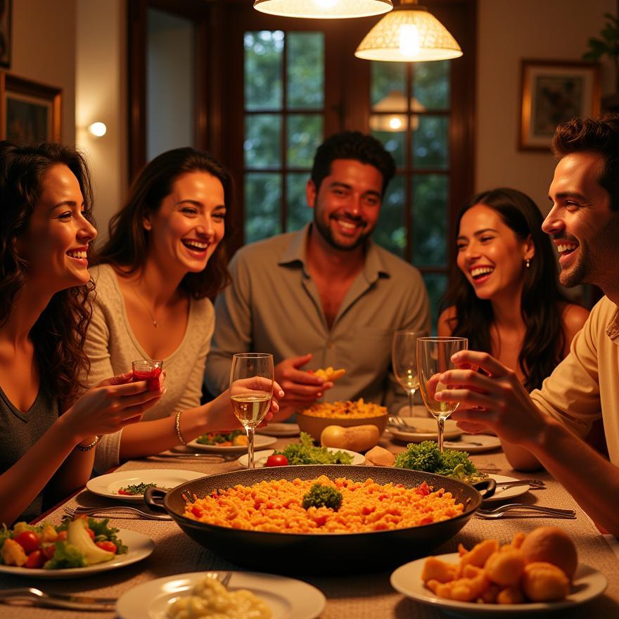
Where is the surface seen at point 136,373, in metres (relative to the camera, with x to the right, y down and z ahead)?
(-0.31, 0.12, 1.59)

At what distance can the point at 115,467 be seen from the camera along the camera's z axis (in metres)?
2.10

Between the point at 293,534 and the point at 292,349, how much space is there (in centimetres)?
225

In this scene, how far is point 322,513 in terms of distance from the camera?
1.34 meters

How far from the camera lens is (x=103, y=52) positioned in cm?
450

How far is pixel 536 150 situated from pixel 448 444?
340cm

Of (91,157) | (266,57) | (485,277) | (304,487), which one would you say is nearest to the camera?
(304,487)

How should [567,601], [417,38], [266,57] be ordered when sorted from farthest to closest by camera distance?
[266,57] → [417,38] → [567,601]

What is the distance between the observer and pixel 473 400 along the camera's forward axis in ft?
4.55

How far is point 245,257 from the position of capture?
3522 millimetres

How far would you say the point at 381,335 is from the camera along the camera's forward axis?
339 cm

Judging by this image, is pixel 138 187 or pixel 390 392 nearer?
pixel 138 187

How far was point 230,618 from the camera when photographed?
41.1 inches

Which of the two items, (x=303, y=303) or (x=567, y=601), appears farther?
(x=303, y=303)

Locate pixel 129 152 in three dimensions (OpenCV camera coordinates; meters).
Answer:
(-0.94, -0.82, 4.61)

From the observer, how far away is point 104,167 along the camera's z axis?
177 inches

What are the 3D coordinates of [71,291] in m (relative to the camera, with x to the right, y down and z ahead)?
(-0.57, -0.04, 2.12)

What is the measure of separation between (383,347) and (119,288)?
3.74 feet

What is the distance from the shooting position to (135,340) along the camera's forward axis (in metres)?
2.60

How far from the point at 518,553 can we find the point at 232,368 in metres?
0.72

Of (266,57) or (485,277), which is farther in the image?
(266,57)

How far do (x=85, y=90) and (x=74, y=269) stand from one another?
281cm

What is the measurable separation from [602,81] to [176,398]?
3682 millimetres
